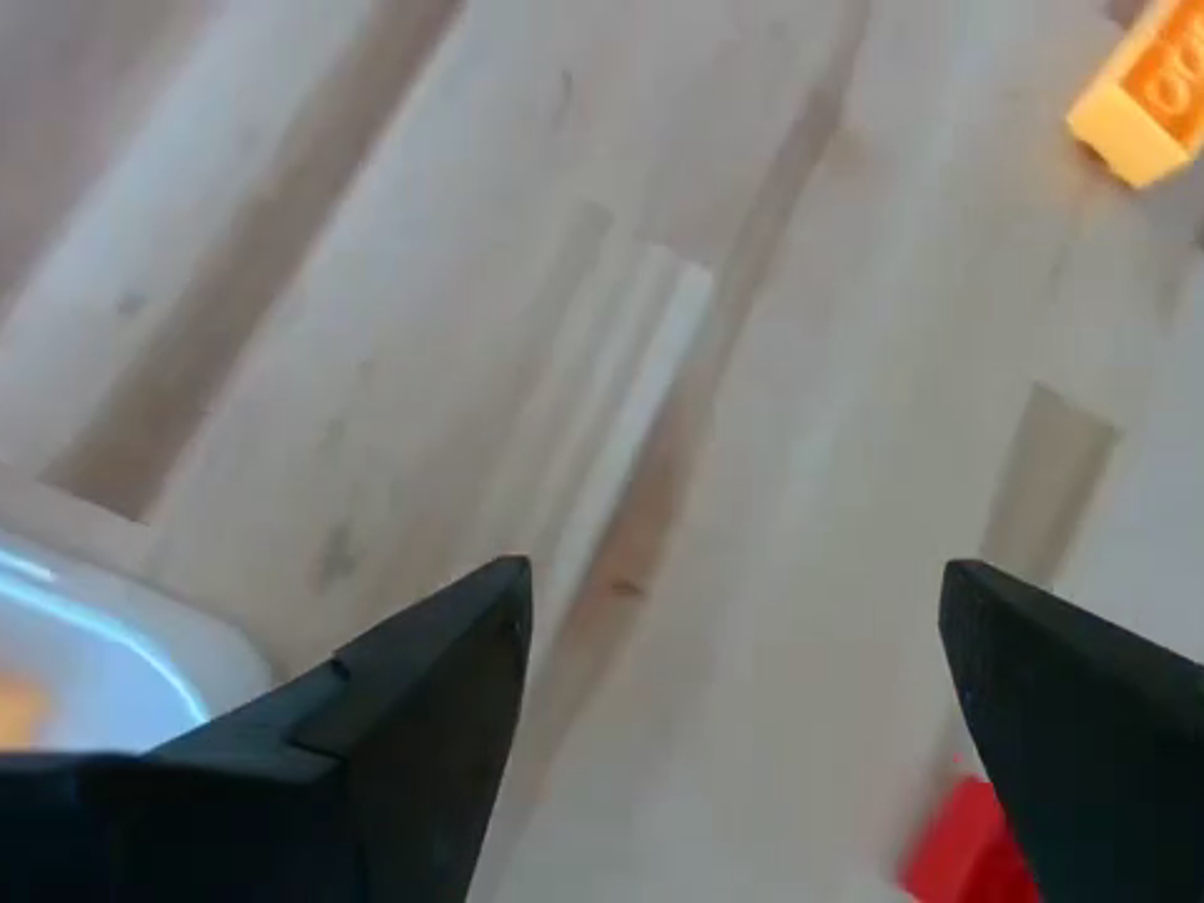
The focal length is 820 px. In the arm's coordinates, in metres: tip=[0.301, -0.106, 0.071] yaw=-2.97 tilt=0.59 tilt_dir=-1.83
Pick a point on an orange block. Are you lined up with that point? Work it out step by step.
Orange block: at (1170, 58)
Where the gripper would land: (621, 603)
Error right in the image ≈ 0.156 m
Error up in the image ≈ 0.156 m
Image right, in the arm's axes = (cos(yaw), sin(yaw)) = (cos(-2.97), sin(-2.97)) = (-0.985, -0.171)
Image up, in the arm's axes = (-sin(yaw), cos(yaw)) = (0.171, -0.985)
Move = error right × image right + error up × image up = 0.156 × (-0.985, -0.171) + 0.156 × (0.171, -0.985) = (-0.127, -0.180) m
Target = tip + move = (0.301, -0.106) + (-0.127, -0.180) = (0.174, -0.286) m
Distance to move = √((-0.127)² + (-0.180)²) = 0.220 m
Lined up (within 0.02 m)? 0.220 ≥ 0.02, so no
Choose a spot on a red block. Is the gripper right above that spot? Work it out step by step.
Red block: at (969, 841)
Where the gripper would land: (621, 603)
Error right in the image ≈ 0.085 m
Error up in the image ≈ -0.058 m
Image right, in the arm's axes = (cos(yaw), sin(yaw)) = (cos(-2.97), sin(-2.97)) = (-0.985, -0.171)
Image up, in the arm's axes = (-sin(yaw), cos(yaw)) = (0.171, -0.985)
Move = error right × image right + error up × image up = 0.085 × (-0.985, -0.171) + (-0.058) × (0.171, -0.985) = (-0.094, 0.043) m
Target = tip + move = (0.301, -0.106) + (-0.094, 0.043) = (0.207, -0.063) m
Distance to move = √((-0.094)² + 0.043²) = 0.103 m
Lined up (within 0.02 m)? 0.103 ≥ 0.02, so no
